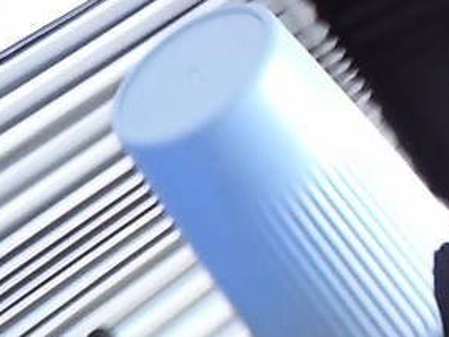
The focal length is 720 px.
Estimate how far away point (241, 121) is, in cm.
23.5
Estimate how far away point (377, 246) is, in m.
0.238
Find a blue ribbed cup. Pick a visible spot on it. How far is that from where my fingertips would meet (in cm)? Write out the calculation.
Where the fingertips would meet: at (192, 269), depth ≈ 13.3 cm
Blue ribbed cup: at (313, 225), depth ≈ 23.6 cm
Ahead = object depth - fingertip depth = 23.6 - 13.3 = 10.3 cm
Right of the fingertips ≈ 4.0 cm
Down from the fingertips ≈ 0.6 cm
Straight-line distance = sqrt(ahead^2 + right^2 + down^2) = sqrt(10.3^2 + 4.0^2 + 0.6^2) = 11.1 cm
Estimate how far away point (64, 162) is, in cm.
305.8
